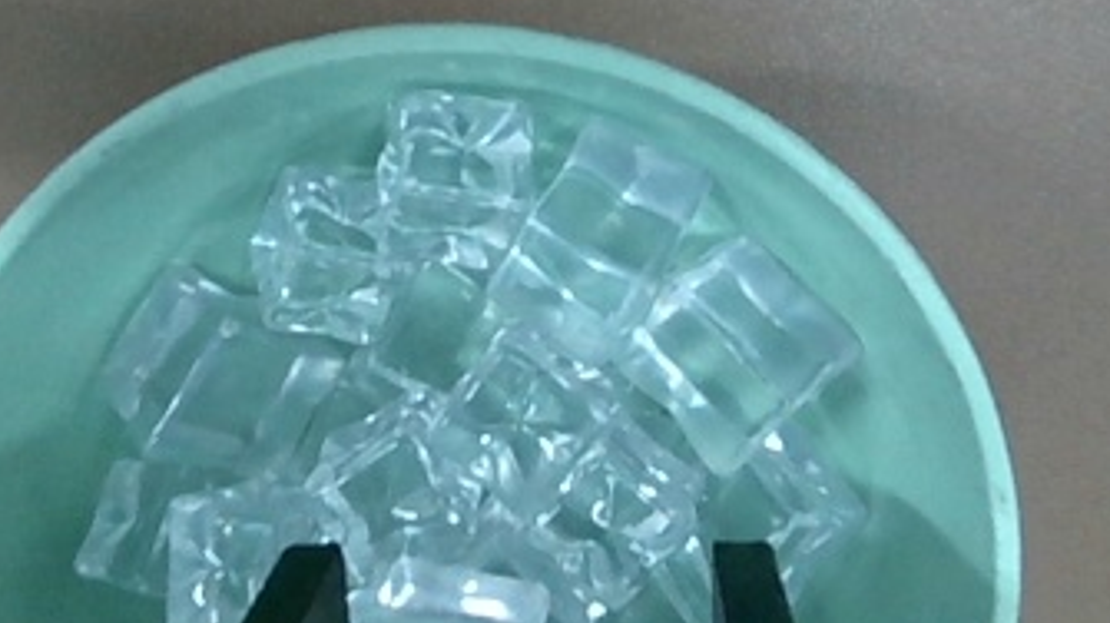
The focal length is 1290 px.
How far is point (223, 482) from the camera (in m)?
0.175
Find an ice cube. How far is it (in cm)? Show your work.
Position in the image: (740, 346)
Endpoints: (673, 279), (792, 413)
Apparent span = sqrt((792 - 673)**2 + (413 - 279)**2) = 179 px
Real span ~ 2.4 cm
Depth = focal length * real span / apparent span = 1290 * 2.4 / 179 = 17.3 cm
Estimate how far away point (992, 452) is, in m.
0.145
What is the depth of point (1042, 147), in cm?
19.5
